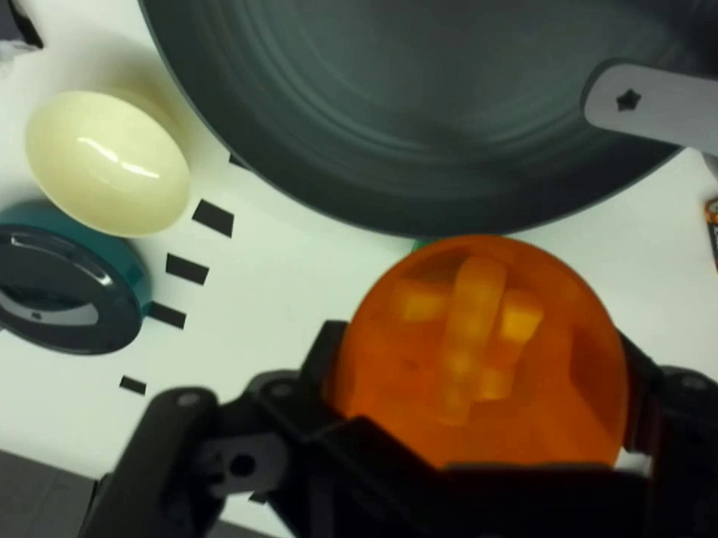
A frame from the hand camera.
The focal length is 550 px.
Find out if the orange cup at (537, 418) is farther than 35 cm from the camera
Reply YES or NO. NO
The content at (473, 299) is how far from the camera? 14.1 cm
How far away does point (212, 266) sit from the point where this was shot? 36.0 cm
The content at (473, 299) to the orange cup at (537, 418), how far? 3.5 cm
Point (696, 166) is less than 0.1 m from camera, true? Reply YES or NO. NO
